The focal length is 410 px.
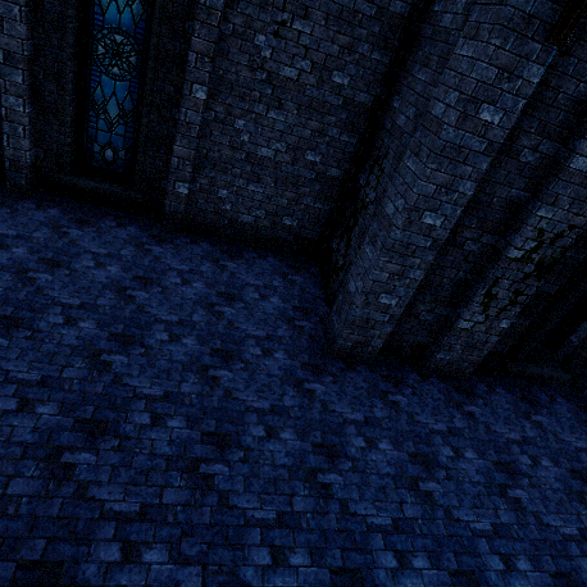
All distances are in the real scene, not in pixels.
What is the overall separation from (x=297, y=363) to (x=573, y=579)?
4548 millimetres

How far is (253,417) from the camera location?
228 inches

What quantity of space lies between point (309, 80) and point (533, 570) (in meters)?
8.24

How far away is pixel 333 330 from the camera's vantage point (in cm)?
735

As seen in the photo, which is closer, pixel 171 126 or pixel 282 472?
pixel 282 472

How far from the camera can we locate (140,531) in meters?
4.29

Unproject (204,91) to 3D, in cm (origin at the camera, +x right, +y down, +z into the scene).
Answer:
(-163, -372, 737)

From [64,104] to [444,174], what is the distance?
6.86 m

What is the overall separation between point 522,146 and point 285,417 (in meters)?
5.02

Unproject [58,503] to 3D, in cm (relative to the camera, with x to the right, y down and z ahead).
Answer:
(-236, 209, 425)

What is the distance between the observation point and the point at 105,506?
14.3 ft

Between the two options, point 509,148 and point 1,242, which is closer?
point 509,148

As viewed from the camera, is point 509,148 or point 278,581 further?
point 509,148

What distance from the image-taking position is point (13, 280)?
251 inches

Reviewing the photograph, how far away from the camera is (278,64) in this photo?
727 centimetres

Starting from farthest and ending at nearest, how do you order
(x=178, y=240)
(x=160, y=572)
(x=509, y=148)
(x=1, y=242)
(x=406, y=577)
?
(x=178, y=240) → (x=1, y=242) → (x=509, y=148) → (x=406, y=577) → (x=160, y=572)

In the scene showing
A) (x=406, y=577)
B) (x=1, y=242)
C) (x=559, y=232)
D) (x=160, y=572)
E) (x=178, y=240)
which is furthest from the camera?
(x=178, y=240)

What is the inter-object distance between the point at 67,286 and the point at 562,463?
868 centimetres

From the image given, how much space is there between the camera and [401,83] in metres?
7.20

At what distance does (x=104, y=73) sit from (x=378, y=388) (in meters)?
7.59

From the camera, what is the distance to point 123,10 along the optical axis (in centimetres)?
692

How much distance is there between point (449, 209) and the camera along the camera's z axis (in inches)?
224

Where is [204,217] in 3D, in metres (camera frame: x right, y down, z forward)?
(-1.96, -1.70, 8.97)
